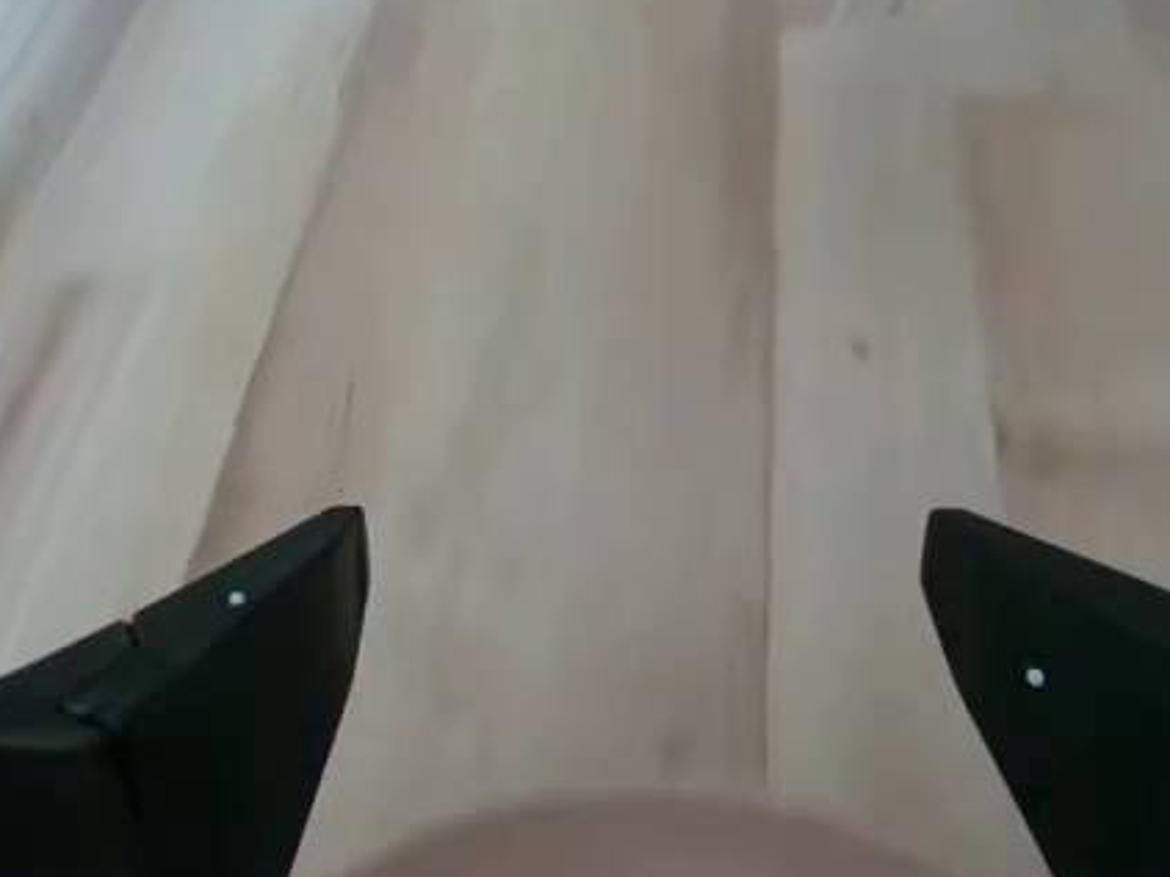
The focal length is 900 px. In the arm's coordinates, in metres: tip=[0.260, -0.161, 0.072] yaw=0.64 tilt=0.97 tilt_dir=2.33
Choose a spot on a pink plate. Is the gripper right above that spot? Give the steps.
Pink plate: pixel (593, 845)
Where the gripper would land: (694, 726)
Error right in the image ≈ -0.020 m
Error up in the image ≈ -0.020 m
Image right, in the arm's axes = (cos(yaw), sin(yaw)) = (cos(0.64), sin(0.64)) = (0.802, 0.597)
Image up, in the arm's axes = (-sin(yaw), cos(yaw)) = (-0.597, 0.802)
Move = error right · image right + error up · image up = -0.020 · (0.802, 0.597) + (-0.020) · (-0.597, 0.802) = (-0.004, -0.028) m
Target = tip + move = (0.260, -0.161) + (-0.004, -0.028) = (0.256, -0.189) m
Distance to move = √((-0.004)² + (-0.028)²) = 0.028 m
Lined up (within 0.02 m)? 0.028 ≥ 0.02, so no
